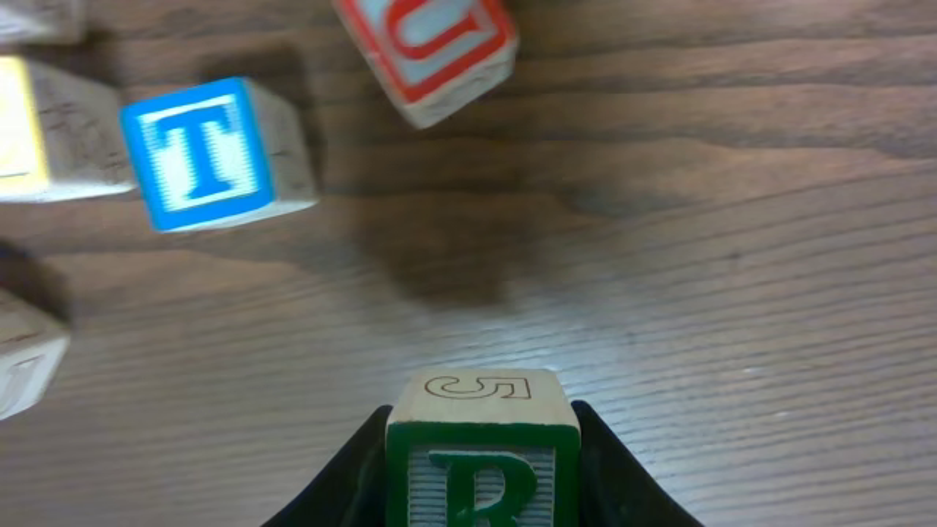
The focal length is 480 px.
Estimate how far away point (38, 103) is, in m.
0.111
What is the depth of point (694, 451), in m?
0.148
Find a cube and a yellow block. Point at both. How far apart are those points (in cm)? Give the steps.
Cube: at (483, 425), depth ≈ 7.1 cm
Yellow block: at (24, 167), depth ≈ 11.0 cm
Gap in the image plane ≈ 11.6 cm
Depth gap = 11.0 − 7.1 = 3.9 cm
Distance = √(gap in the image plane² + depth gap²) = √(11.6² + 3.9²) = 12.2 cm
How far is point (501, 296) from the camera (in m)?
0.143
